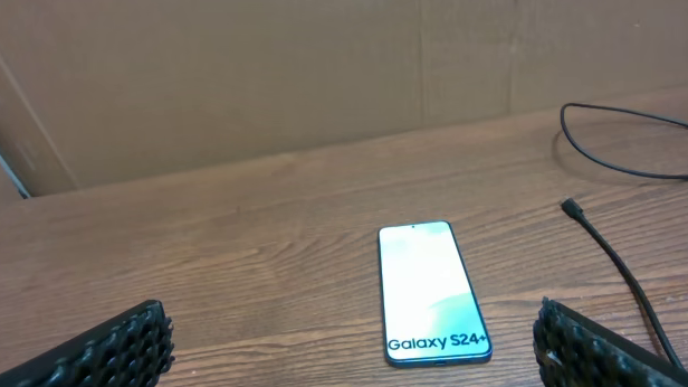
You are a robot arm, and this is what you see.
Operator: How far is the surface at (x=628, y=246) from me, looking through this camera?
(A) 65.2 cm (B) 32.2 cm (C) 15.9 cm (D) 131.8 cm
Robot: B
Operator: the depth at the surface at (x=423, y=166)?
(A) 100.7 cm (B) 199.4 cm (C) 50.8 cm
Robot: C
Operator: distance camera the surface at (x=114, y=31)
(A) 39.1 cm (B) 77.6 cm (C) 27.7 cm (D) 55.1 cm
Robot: D
